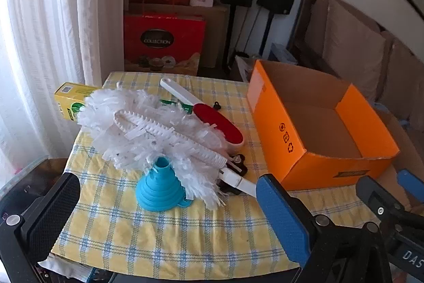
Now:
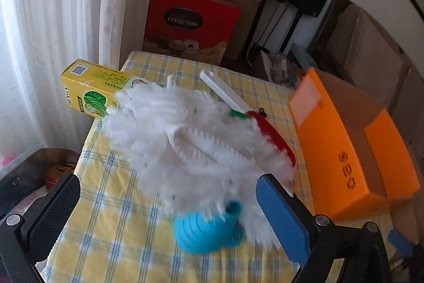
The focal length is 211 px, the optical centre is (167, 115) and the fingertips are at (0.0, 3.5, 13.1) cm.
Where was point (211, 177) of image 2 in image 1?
[142, 141]
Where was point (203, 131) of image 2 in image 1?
[134, 112]
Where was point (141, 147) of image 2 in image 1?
[96, 124]
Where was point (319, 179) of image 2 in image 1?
[269, 151]
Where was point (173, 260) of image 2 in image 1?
[135, 216]
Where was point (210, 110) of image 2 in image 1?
[143, 100]
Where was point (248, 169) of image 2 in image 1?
[169, 134]
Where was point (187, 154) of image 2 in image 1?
[122, 128]
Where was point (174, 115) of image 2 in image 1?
[117, 105]
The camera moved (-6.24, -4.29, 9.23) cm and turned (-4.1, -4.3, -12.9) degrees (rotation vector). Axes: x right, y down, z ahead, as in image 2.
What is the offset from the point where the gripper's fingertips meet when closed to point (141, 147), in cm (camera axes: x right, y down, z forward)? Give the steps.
In image 1: (96, 124)
Lens distortion: small
Without the rotation = (96, 124) rotated by (4.1, 4.3, 12.9) degrees = (114, 95)
Disparity in y = 95 - 147 = -52 px
Pixels from centre = 95 - 115 = -20 px
Depth = (focal length * move down - pixels from centre * move ahead) / disparity = (211 * (-4.29) - (-20) * 9.23) / (-52) = (-905.19 - (-184.6)) / (-52) = -720.59 / (-52) = 13.9 cm
Right of the camera = (x - centre x) * depth / focal length = (141 - 167) * 13.9 / 211 = -1.7 cm
Down from the camera = (y - centre y) * depth / focal length = (147 - 115) * 13.9 / 211 = 2.1 cm
From the fingertips = (right, down, depth) - fingertips = (-1.7, 2.1, 13.9) - (0.0, 3.5, 13.1) = (-1.7, -1.4, 0.8) cm
Would the fingertips close on that exact spot? maybe
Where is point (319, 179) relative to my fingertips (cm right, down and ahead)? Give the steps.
In image 1: (269, 151)
Lens distortion: too large to triangulate
Estimated depth ~ 23.0 cm
Right of the camera ~ 21.3 cm
Down from the camera ~ 8.9 cm
From the fingertips = (right, down, depth) - fingertips = (21.3, 8.9, 23.0) - (0.0, 3.5, 13.1) = (21.3, 5.4, 9.9) cm
Would the fingertips close on that exact spot? no
